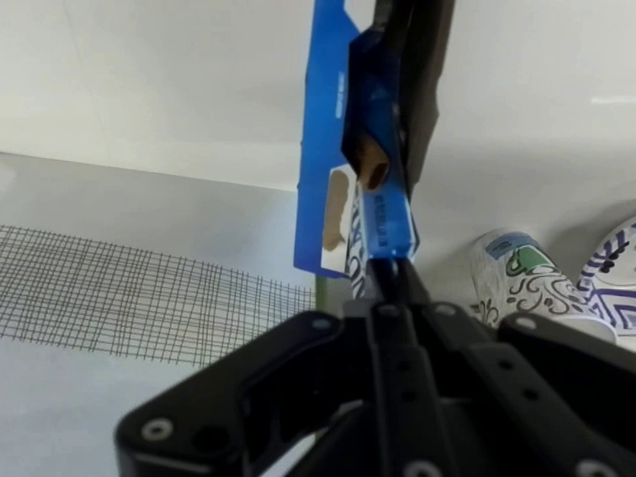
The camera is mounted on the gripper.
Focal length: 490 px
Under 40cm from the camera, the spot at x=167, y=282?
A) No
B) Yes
B) Yes
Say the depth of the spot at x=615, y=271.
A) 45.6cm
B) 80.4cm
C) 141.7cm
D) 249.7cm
A) 45.6cm
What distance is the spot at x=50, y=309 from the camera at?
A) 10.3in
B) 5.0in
A) 10.3in
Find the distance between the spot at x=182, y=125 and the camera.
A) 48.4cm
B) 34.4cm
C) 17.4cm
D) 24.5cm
B) 34.4cm
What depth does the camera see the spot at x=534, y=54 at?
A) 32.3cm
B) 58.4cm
A) 32.3cm
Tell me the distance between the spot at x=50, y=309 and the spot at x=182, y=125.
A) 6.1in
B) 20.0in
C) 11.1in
A) 6.1in
